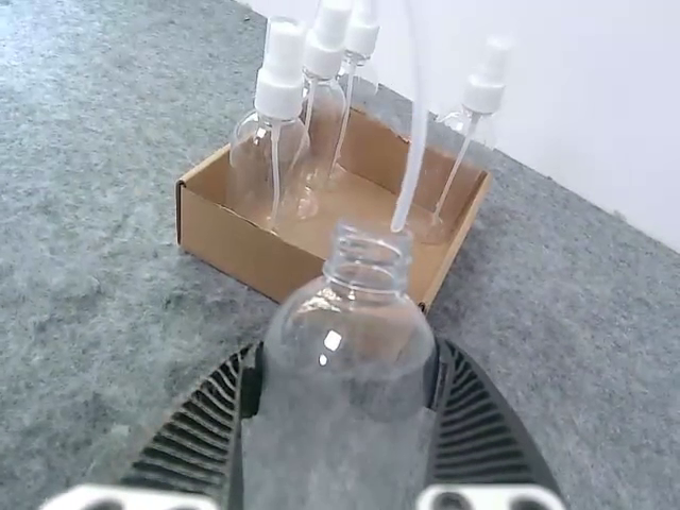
Which is closer to the camera if you compare the box at x=242, y=240 and the point at x=238, y=41?
box at x=242, y=240
How far back from the lens is the point at x=165, y=164? Measure in inches. Just the number.
13.7
Of the two, the point at x=71, y=464 and the point at x=629, y=336, which is closest to the camera?
point at x=71, y=464
From this vantage point, how far off is the point at x=631, y=410? Measure in inches. Just the number.
10.8
For my depth test, please say which of the point at x=121, y=315 and the point at x=213, y=426 is the farther object.
point at x=121, y=315
distance the point at x=213, y=426 and the box at x=242, y=240
Measure in inches. Just the number.
6.7
